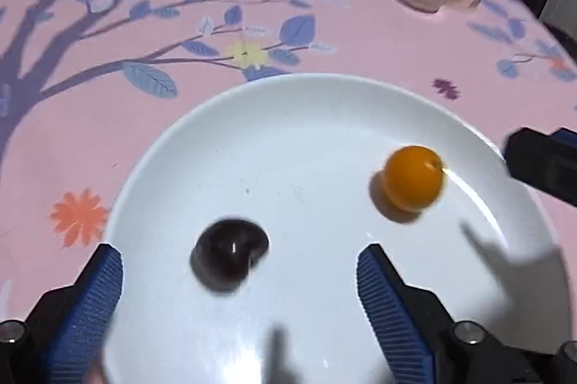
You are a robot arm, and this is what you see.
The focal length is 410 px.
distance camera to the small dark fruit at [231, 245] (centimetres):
17
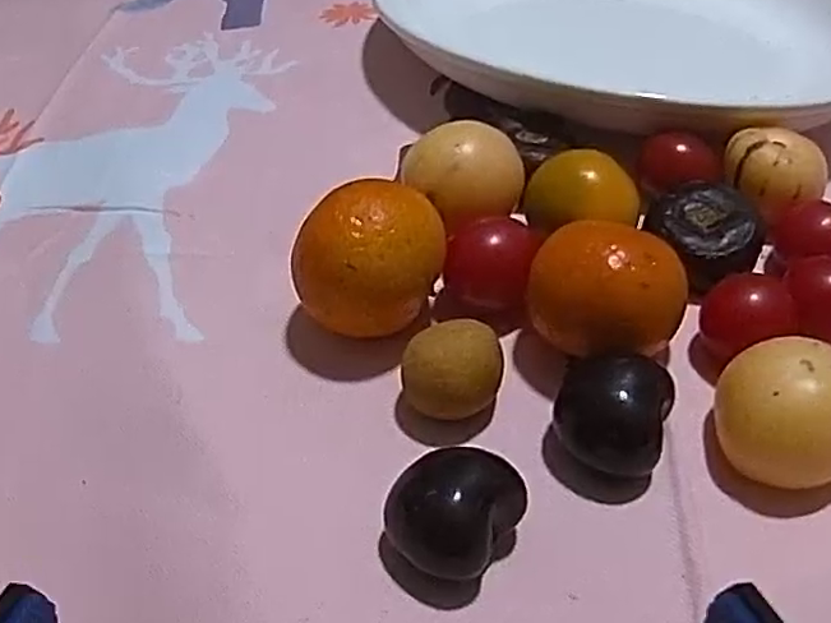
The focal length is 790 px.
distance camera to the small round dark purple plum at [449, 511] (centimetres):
17
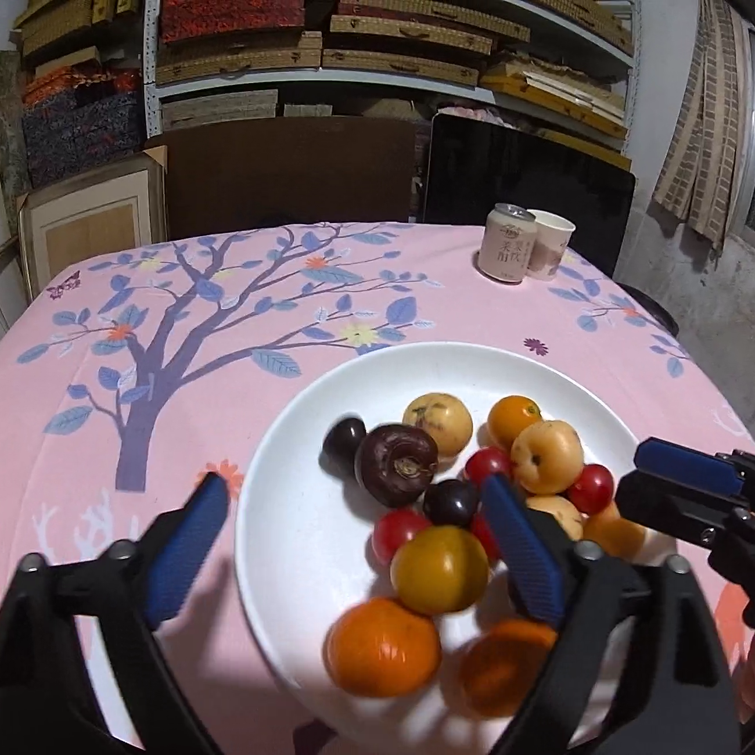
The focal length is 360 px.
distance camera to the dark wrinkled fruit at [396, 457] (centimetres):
17
